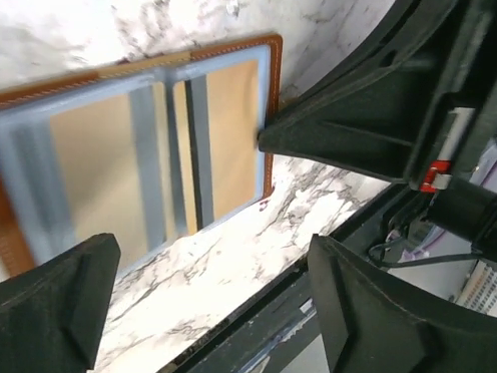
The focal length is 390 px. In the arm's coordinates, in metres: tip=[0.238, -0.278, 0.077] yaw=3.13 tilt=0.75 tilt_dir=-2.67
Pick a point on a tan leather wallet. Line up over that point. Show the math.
Tan leather wallet: pixel (138, 151)
Spot straight below the gripper: (142, 188)
Gap right in the picture ≈ 0.001 m
Gap up in the picture ≈ 0.018 m
Picture right, in the arm's axes = (cos(yaw), sin(yaw)) = (cos(3.13), sin(3.13)) = (-1.000, 0.012)
Picture up, in the arm's axes = (-sin(yaw), cos(yaw)) = (-0.012, -1.000)
Move = gap right × picture right + gap up × picture up = 0.001 × (-1.000, 0.012) + 0.018 × (-0.012, -1.000) = (-0.001, -0.018) m
New position = tip + move = (0.238, -0.278) + (-0.001, -0.018) = (0.237, -0.296) m
Length of the move = √((-0.001)² + (-0.018)²) = 0.018 m
Lined up already (within 0.02 m)? 0.018 < 0.02, so yes
